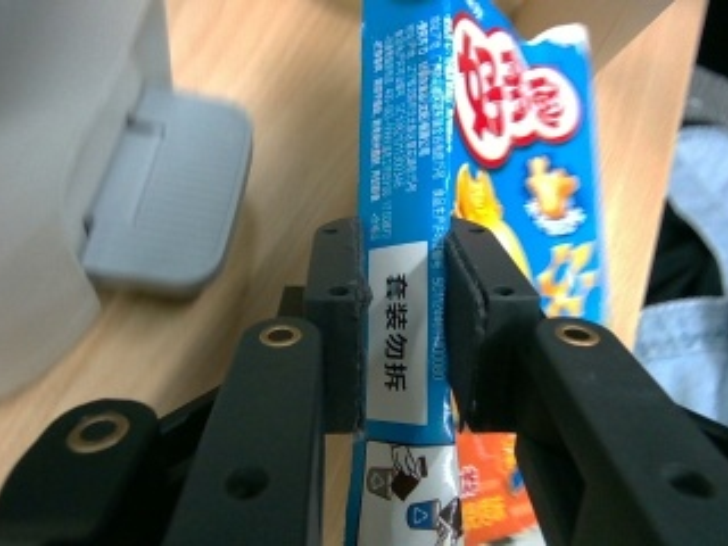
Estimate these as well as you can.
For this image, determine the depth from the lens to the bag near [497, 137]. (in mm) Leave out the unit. 145
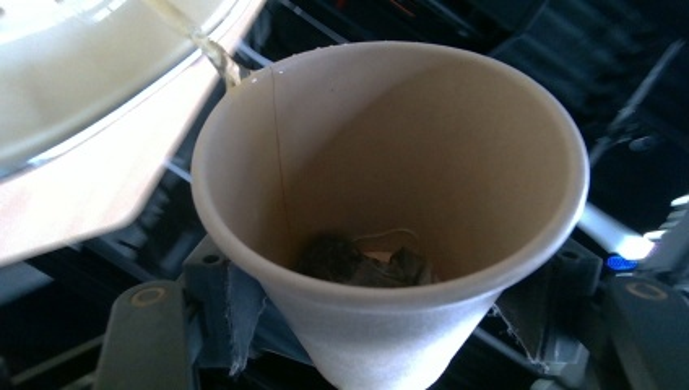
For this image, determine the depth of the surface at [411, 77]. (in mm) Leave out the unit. 90
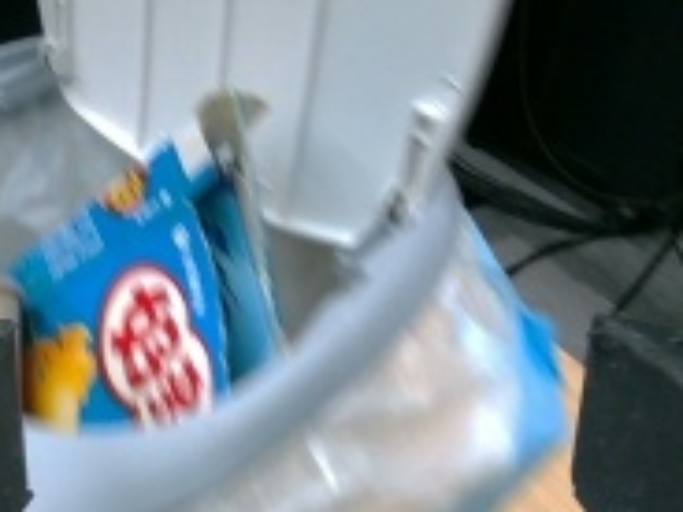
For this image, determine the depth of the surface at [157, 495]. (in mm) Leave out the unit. 150
